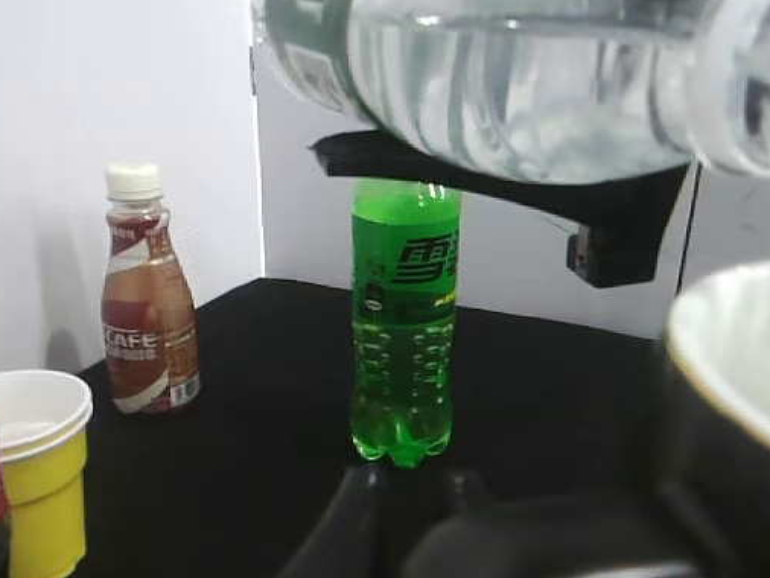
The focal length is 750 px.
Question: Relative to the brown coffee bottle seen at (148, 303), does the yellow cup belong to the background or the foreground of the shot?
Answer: The foreground

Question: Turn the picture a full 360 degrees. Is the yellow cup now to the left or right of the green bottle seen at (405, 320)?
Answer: Left

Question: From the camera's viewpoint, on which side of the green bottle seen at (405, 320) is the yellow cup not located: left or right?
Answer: Right

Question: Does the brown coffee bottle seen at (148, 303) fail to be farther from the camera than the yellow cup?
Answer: No

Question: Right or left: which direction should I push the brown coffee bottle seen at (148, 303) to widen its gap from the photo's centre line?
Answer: Left

